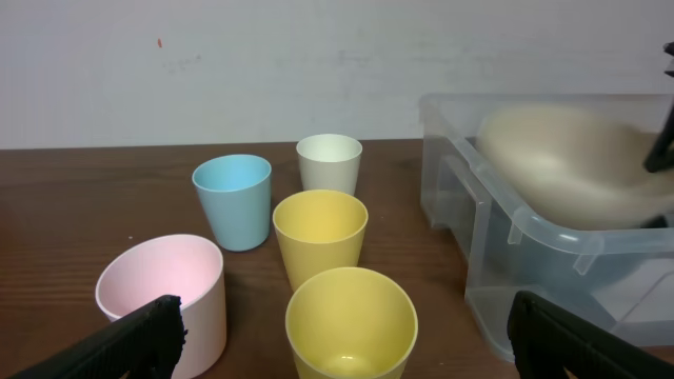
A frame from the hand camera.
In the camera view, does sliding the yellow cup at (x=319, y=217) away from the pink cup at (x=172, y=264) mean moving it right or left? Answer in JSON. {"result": "right"}
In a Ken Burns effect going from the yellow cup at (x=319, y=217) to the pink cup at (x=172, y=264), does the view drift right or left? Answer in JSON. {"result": "left"}
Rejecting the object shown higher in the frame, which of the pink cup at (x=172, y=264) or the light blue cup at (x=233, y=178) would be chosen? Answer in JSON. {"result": "the pink cup"}
